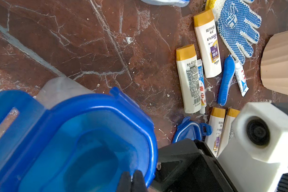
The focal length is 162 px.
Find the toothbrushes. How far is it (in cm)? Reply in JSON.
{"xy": [226, 79], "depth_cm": 36.9}
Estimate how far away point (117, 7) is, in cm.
22.9
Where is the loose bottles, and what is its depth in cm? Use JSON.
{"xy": [208, 44], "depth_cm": 30.1}
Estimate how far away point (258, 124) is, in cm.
11.9
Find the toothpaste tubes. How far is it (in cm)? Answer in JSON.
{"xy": [241, 77], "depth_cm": 39.4}
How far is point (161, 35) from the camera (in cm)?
27.4
